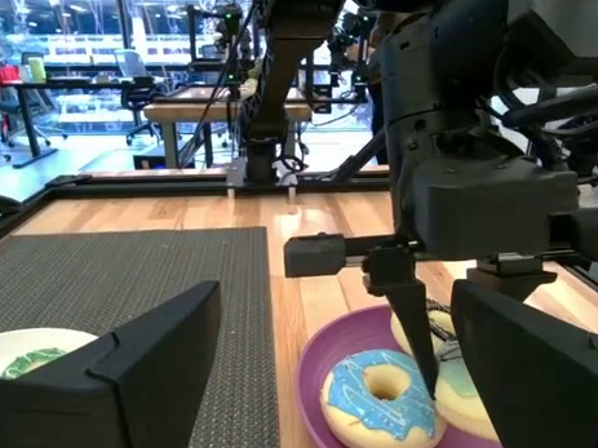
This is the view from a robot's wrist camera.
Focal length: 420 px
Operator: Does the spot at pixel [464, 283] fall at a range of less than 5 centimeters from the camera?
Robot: No.
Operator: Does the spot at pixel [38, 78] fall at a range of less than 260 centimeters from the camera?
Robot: No.
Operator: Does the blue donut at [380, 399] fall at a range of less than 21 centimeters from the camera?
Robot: No.
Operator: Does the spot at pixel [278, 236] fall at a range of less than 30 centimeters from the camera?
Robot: No.
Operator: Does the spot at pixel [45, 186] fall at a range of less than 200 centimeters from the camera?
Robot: Yes.
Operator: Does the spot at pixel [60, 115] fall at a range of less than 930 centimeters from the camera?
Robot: Yes.
